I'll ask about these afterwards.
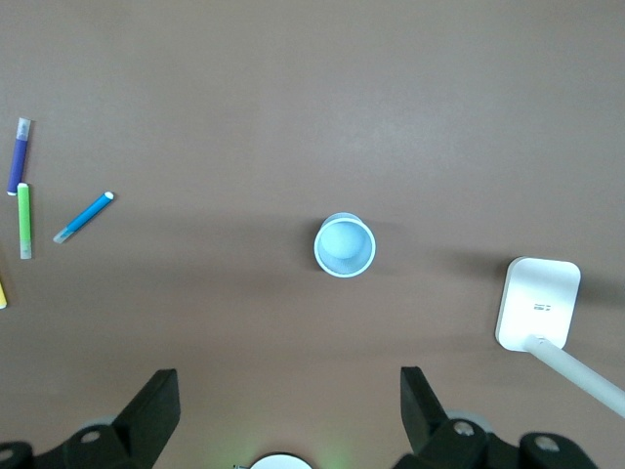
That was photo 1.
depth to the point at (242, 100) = 61.9 cm
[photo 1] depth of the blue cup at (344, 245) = 65.0 cm
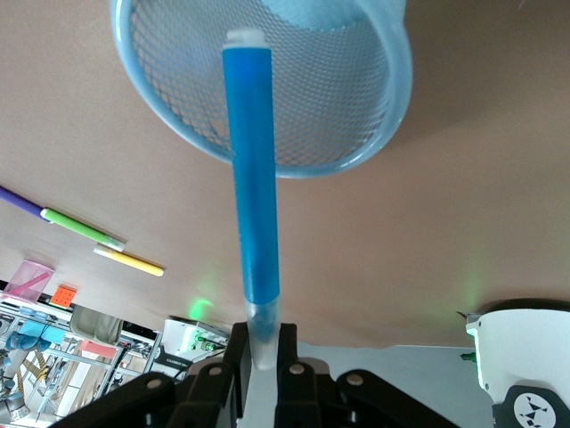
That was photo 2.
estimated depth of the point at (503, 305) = 44.0 cm
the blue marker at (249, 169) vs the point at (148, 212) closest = the blue marker at (249, 169)
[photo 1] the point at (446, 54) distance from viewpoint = 60.1 cm
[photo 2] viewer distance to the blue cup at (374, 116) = 12.3 cm
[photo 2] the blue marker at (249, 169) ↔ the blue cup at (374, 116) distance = 4.9 cm
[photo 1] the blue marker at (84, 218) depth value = 64.6 cm
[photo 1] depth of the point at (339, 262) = 62.5 cm
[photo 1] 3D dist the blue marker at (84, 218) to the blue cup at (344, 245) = 45.0 cm
